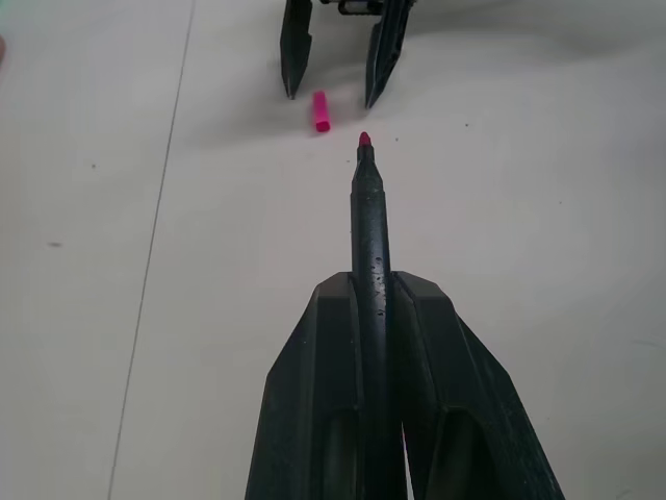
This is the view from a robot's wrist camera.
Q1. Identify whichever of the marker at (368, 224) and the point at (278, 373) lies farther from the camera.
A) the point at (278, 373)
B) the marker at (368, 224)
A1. B

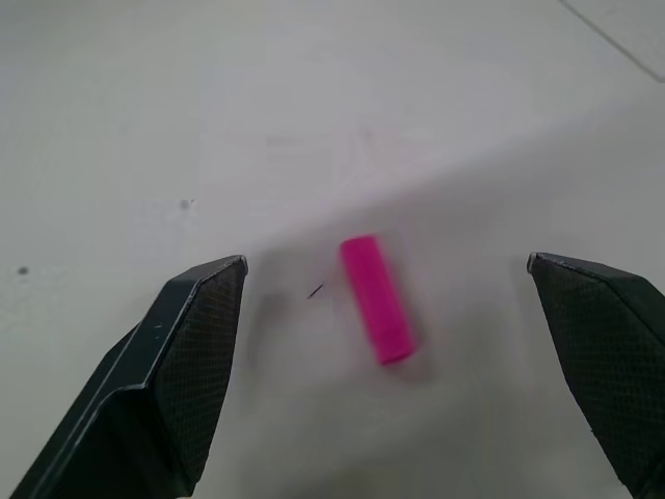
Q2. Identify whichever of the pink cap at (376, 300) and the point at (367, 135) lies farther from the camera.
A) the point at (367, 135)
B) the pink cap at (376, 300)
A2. A

